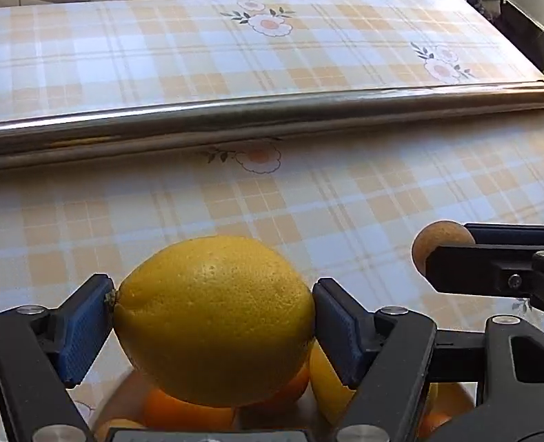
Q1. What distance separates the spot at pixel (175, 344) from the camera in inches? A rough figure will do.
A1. I'd estimate 5 in.

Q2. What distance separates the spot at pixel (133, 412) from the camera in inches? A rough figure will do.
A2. I'd estimate 8 in.

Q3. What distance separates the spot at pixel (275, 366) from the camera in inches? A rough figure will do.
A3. I'd estimate 5 in.

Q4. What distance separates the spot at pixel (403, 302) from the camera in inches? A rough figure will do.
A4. I'd estimate 12 in.

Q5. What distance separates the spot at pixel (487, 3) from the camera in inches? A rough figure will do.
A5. I'd estimate 32 in.

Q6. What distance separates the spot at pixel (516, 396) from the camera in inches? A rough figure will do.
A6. I'd estimate 3 in.

